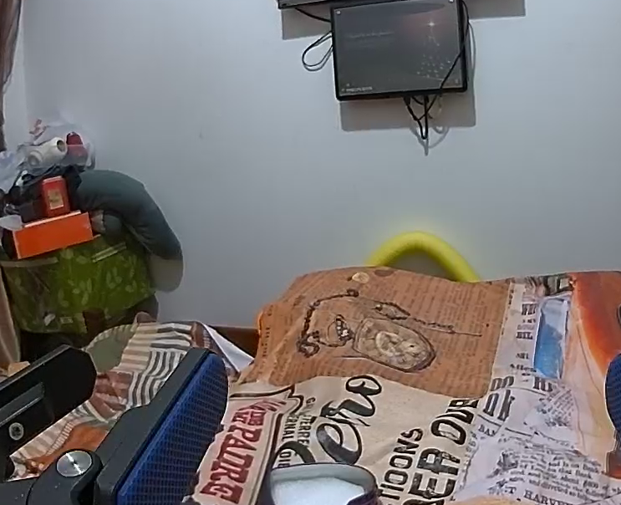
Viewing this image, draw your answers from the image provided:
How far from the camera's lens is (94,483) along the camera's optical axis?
8.5 cm

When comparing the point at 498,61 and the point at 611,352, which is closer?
the point at 611,352

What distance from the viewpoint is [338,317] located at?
838 mm

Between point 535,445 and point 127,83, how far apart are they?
1887mm

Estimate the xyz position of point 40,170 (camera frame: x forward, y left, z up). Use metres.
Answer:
(1.652, 0.978, 0.266)

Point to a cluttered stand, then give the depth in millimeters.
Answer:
(69,244), 1604 millimeters

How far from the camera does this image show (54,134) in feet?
6.191

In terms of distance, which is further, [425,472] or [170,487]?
[425,472]

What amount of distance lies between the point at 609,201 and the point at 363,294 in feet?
3.092

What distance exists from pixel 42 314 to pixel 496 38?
5.883 ft

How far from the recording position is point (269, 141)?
171.6 centimetres

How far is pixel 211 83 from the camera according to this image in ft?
5.696

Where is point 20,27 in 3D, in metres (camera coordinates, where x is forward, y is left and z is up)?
(2.019, 1.442, 1.012)

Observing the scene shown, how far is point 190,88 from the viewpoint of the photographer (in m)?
1.770

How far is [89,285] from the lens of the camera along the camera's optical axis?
168.2 centimetres

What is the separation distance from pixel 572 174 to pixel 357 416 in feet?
3.799

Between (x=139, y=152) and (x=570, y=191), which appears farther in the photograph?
(x=139, y=152)

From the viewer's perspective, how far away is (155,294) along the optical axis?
2.089 meters
